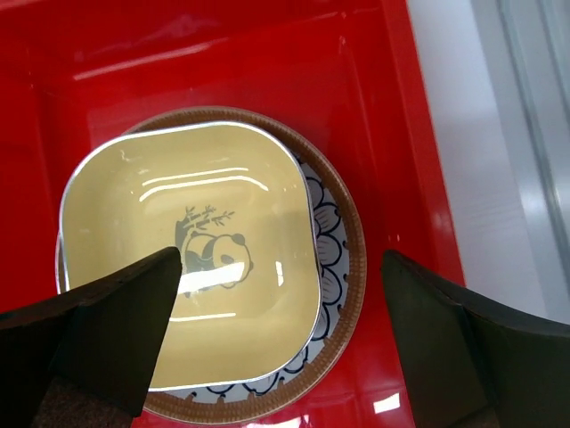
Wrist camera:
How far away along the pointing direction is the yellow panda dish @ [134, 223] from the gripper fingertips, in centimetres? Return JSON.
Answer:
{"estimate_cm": 5.7}
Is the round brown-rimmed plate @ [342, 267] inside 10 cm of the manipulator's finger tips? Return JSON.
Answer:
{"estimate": true}
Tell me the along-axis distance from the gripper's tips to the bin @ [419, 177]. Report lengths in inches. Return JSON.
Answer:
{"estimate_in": 2.0}
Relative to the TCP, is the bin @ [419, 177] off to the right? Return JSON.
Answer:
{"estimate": true}
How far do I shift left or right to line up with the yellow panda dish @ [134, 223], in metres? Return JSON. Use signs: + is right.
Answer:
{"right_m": -0.097}
